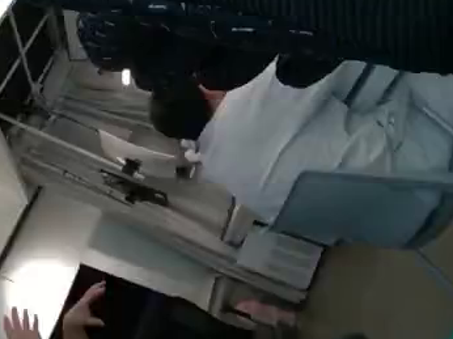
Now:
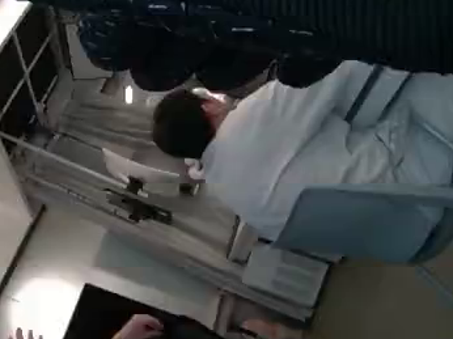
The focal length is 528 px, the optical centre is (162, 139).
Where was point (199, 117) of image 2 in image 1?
[197, 97]
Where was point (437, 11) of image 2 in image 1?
on the gripper
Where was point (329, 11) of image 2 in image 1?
on the gripper
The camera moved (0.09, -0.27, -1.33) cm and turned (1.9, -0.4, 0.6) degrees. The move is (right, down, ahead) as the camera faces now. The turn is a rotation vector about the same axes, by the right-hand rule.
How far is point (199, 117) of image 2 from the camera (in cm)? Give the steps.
Same point in image 1: (197, 97)
Lens distortion: small
Without the rotation = (197, 97) rotated by (-1.9, 0.4, -0.6) degrees = (200, 114)
Shift in y = 114 - 117 = -3 px, too small to triangulate
Estimated depth ≈ 132.5 cm
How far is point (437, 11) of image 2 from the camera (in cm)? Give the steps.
Same point in image 1: it moves with the camera, so can't triangulate
Estimated depth ≈ 6.5 cm
